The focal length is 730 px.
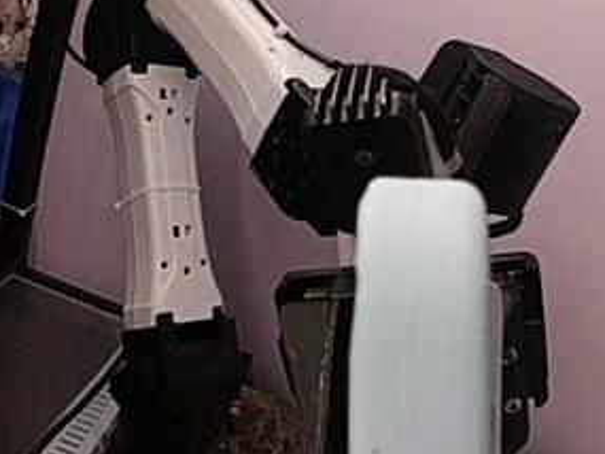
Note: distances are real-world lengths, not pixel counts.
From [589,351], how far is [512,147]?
49.8cm

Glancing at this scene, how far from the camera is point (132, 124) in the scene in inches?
20.85

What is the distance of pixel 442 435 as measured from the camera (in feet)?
0.19

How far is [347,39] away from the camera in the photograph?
0.66 meters

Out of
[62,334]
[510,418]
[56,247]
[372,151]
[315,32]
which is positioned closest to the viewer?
[372,151]

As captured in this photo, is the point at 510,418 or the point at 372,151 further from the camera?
the point at 510,418

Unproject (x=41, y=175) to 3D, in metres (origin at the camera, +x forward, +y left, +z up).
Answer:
(0.758, 0.285, 0.055)

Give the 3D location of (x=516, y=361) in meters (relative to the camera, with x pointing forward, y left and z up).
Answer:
(0.255, -0.078, -0.050)

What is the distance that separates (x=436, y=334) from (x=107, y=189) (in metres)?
0.73

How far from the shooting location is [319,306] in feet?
0.84

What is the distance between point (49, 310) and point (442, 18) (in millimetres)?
493

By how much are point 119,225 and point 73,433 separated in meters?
0.25

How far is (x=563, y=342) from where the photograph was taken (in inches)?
28.41

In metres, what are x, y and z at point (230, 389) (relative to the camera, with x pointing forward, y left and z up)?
(0.534, 0.055, -0.120)

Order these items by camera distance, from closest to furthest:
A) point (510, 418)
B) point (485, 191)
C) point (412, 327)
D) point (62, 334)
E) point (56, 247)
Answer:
point (412, 327) < point (510, 418) < point (485, 191) < point (62, 334) < point (56, 247)

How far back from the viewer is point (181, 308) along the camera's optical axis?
1.697 feet

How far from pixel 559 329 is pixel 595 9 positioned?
0.33 m

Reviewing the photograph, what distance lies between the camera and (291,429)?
2.260ft

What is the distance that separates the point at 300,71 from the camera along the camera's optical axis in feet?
1.35

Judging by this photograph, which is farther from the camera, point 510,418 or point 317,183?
point 510,418

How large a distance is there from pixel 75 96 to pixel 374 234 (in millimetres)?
714

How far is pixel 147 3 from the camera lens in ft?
1.63
